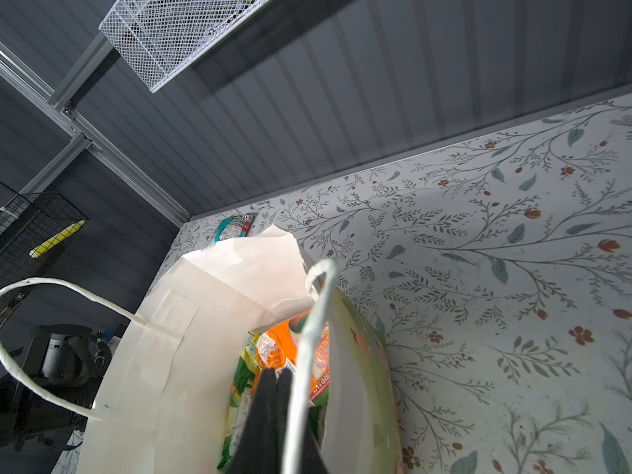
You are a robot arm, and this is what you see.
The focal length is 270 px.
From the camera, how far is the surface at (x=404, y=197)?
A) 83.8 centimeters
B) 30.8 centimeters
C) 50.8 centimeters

C) 50.8 centimeters

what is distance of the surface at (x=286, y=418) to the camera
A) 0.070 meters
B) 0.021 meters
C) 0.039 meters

A) 0.070 meters

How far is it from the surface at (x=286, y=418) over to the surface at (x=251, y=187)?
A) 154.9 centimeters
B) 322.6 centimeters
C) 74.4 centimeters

C) 74.4 centimeters

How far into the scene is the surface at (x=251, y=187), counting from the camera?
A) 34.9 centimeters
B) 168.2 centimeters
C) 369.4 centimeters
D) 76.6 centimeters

D) 76.6 centimeters

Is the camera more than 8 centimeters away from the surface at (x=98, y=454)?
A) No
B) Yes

B) Yes

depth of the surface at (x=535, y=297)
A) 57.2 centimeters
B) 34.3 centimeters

B) 34.3 centimeters

